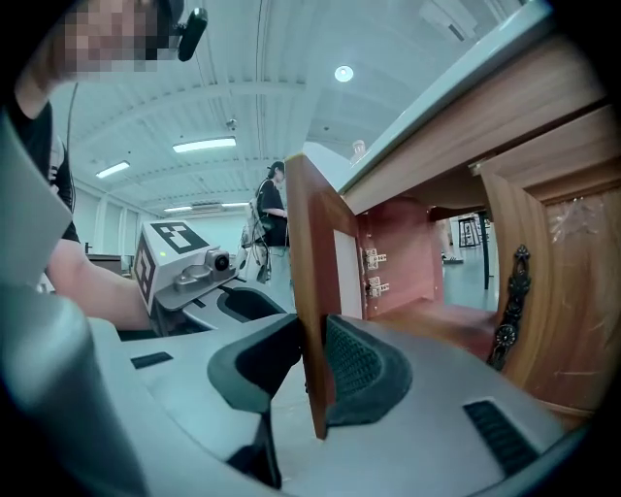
Ranking pixel (373, 151) and pixel (293, 129) by depth, the farther comes out as pixel (293, 129).
Depth-wise, of pixel (294, 143) and pixel (193, 302), the nearer is pixel (193, 302).
The camera is separated from pixel (188, 253) by 11.5 centimetres.
